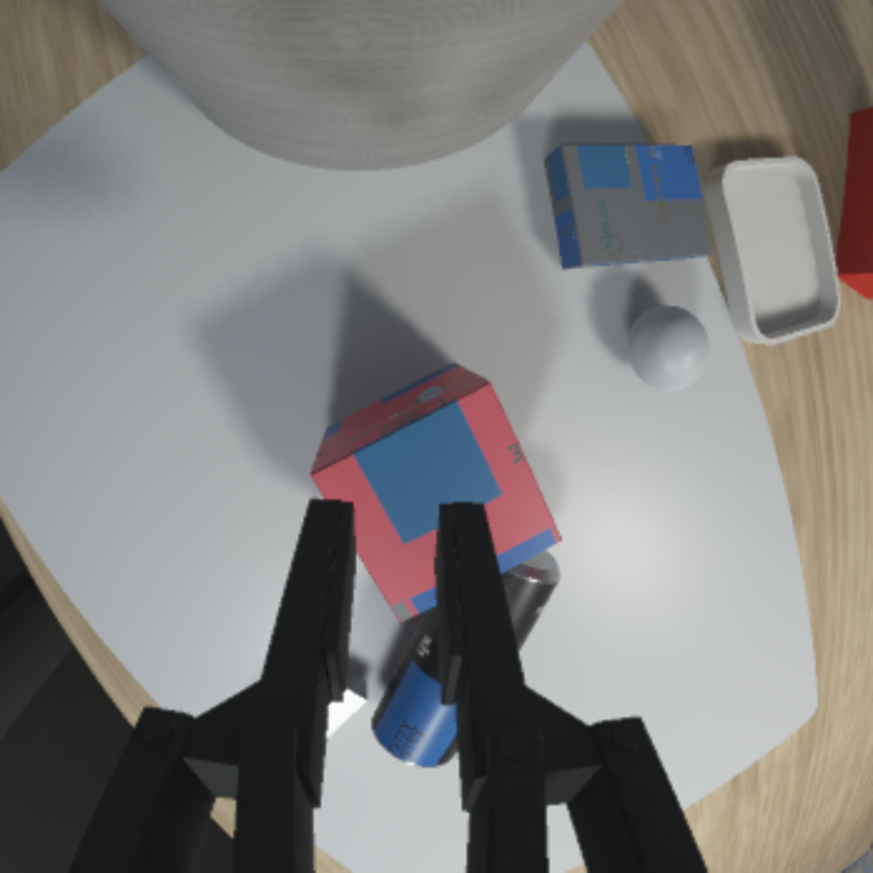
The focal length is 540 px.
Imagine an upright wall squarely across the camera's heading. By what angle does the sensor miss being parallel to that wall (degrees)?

75

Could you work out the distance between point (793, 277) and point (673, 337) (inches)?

5.1

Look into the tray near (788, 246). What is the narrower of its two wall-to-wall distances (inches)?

3.0

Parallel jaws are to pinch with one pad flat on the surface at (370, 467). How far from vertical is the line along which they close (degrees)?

0

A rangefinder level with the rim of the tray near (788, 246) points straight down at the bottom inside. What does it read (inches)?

0.6

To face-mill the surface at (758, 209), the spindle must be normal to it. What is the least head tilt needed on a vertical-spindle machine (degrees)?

0

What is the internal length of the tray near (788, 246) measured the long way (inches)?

3.9

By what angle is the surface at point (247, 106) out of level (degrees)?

89

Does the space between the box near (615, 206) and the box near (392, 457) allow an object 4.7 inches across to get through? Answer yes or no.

no

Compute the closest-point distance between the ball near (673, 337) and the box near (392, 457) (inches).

3.1

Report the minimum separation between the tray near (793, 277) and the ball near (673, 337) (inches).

1.5

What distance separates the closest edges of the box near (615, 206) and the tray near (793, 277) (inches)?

0.9

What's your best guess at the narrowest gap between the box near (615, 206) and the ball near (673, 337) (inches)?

0.9

